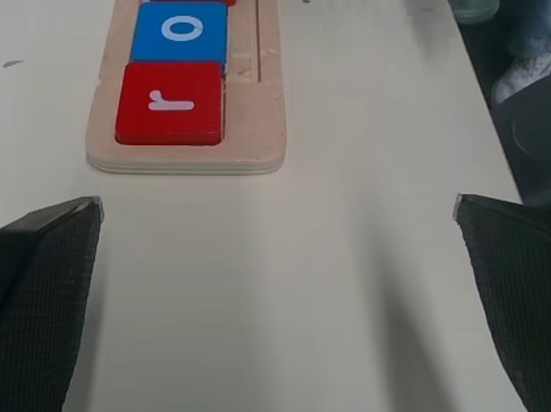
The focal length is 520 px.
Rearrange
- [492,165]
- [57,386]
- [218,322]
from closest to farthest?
1. [57,386]
2. [218,322]
3. [492,165]

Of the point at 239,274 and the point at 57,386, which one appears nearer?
the point at 57,386

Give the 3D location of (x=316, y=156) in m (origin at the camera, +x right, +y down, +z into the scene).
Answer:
(0.014, -0.017, 0.183)

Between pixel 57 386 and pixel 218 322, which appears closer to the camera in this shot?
pixel 57 386

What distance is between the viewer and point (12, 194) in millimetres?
167

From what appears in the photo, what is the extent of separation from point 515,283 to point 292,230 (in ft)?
0.281

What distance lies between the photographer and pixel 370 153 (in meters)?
0.185

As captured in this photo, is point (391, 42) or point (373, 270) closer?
point (373, 270)

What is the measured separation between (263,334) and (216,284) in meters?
0.020

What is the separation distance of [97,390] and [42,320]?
7.3 cm

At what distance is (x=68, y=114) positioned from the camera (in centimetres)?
18.7

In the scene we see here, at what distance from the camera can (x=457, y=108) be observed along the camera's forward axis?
0.656ft

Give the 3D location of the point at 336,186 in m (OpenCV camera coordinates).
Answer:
(0.020, -0.007, 0.176)

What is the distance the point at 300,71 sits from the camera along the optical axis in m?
0.205

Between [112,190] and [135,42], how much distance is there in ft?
0.197

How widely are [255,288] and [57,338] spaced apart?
83 mm

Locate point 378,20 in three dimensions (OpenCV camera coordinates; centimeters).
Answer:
(4.5, -8.0, 22.5)

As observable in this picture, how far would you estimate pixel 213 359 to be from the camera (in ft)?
0.473

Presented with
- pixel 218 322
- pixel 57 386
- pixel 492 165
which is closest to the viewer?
pixel 57 386

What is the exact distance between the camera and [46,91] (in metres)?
0.191

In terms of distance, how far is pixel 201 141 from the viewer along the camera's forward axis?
0.567 ft

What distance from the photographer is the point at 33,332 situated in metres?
0.070

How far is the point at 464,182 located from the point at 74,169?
0.432ft
